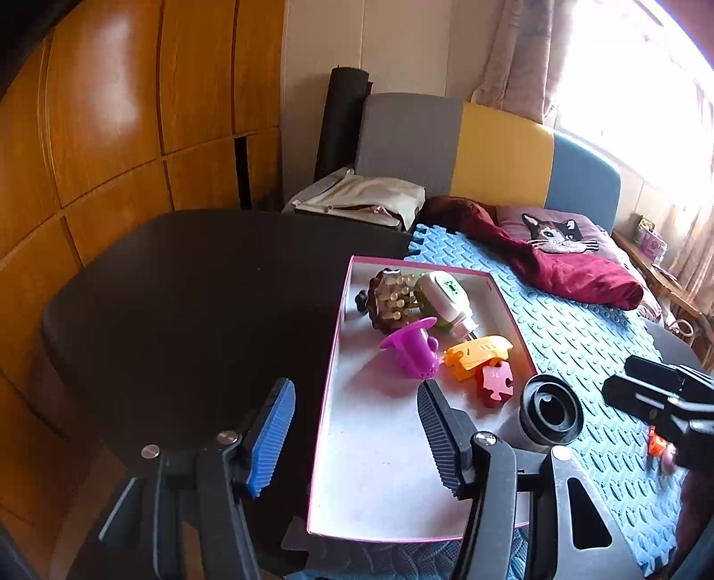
[request] Depth to the dark table seen at (201, 295), please.
[reply] It's 0.349 meters away.
[request] Estimate how far from the lens the black round cap seen at (552, 409) is.
[reply] Its depth is about 0.151 meters.
[request] I'm wondering how far the dark table seen at (201, 295) is from the pink-rimmed white box seen at (333, 357).
[reply] Around 0.246 meters, point to point.
[request] Need to know the nearer one: pixel (125, 335) or the pink-rimmed white box seen at (333, 357).
[reply] Going with the pink-rimmed white box seen at (333, 357).
